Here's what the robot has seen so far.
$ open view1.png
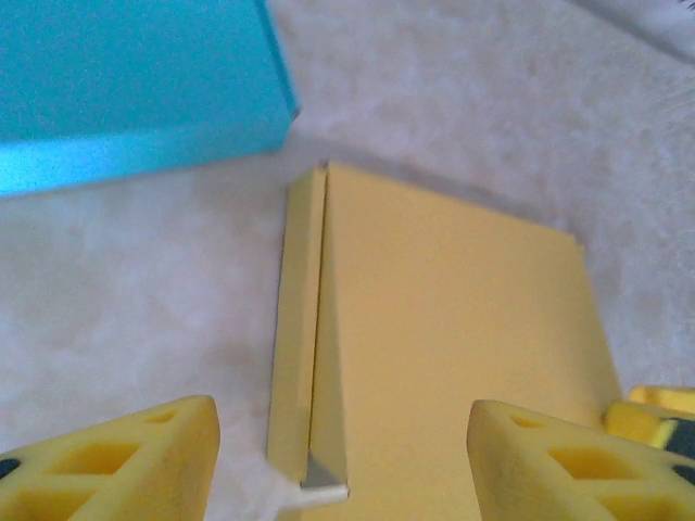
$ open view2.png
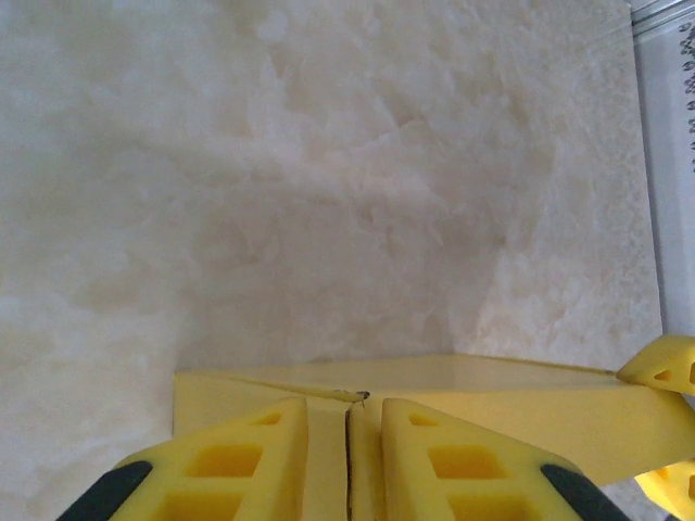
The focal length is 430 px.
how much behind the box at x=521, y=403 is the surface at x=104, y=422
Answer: It's 4.9 centimetres deeper.
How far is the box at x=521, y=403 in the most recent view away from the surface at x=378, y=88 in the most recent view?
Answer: It comes to 23.0 centimetres.
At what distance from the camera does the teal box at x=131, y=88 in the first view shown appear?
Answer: Roughly 15.3 centimetres from the viewpoint.
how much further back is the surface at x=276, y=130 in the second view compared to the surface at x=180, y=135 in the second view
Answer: That's about 3.3 centimetres.
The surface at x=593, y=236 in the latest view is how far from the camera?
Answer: 48.0 centimetres, roughly.
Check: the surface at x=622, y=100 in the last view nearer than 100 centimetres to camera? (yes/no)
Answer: Yes.
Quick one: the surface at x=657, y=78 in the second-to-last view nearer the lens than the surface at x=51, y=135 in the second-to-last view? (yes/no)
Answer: No.
